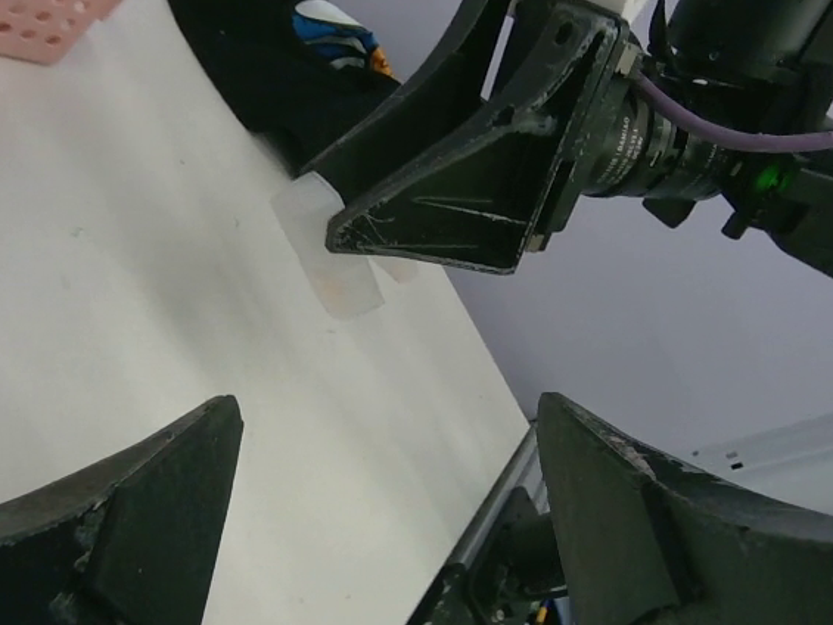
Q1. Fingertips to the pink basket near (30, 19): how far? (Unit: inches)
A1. 12.6

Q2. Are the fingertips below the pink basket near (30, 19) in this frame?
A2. yes

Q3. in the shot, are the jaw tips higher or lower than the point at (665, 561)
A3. higher

